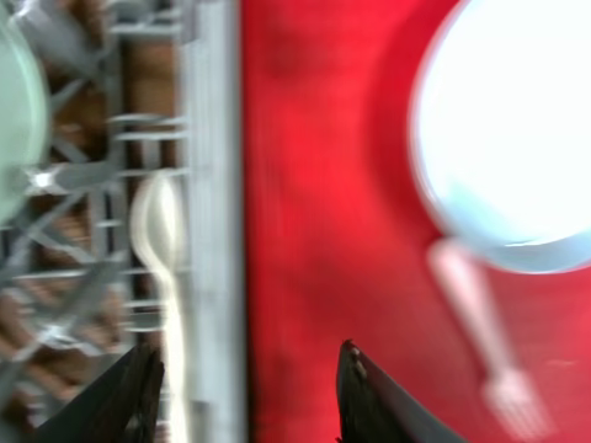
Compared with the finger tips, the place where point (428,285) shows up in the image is higher.
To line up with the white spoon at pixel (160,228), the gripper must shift left.
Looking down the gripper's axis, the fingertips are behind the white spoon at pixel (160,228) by 0.124 metres.
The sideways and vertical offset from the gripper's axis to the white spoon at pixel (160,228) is 0.048 metres to the left and 0.026 metres down.
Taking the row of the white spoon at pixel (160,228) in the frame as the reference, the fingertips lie below it.
